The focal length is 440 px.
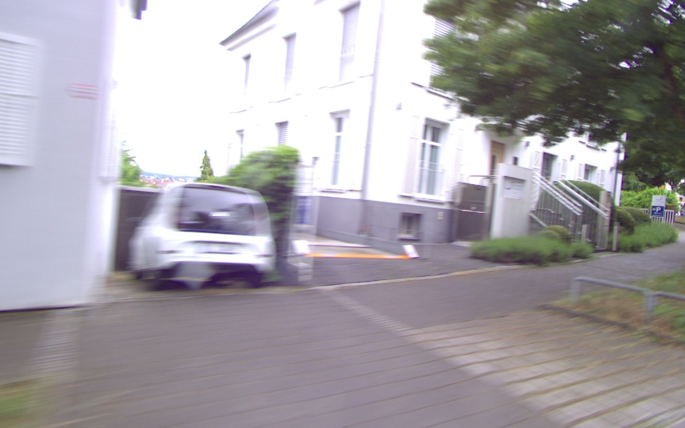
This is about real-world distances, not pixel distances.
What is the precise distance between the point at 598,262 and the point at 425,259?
4.57 metres

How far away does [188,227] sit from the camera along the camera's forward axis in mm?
5732

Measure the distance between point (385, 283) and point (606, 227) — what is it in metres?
10.4

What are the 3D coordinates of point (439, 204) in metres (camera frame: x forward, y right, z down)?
(13.41, 2.90, -0.28)

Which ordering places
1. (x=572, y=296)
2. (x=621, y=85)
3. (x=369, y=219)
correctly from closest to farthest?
(x=621, y=85), (x=572, y=296), (x=369, y=219)

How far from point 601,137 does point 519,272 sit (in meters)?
3.80

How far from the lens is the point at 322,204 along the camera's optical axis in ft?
42.8

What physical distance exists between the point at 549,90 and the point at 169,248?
518cm

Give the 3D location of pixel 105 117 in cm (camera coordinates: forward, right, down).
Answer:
(552, -304, -119)

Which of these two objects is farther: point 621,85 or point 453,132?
point 453,132

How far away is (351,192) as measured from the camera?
39.4 feet

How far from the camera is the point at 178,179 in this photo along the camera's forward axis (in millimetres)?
5925

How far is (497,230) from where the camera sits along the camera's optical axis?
1235 cm

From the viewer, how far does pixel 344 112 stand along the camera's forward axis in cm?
1293

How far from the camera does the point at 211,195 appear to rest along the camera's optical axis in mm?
5836

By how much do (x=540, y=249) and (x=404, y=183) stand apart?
387 centimetres

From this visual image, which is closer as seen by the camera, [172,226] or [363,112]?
[172,226]

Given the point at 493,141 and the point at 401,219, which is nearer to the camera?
the point at 401,219

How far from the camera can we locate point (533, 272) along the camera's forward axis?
8412 millimetres

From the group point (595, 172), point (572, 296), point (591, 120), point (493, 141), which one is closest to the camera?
point (572, 296)

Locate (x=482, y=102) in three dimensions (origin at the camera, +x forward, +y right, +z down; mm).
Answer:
(6756, 2106, -1631)

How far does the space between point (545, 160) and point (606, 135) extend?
9324 mm

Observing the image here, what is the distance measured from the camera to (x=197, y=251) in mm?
5631
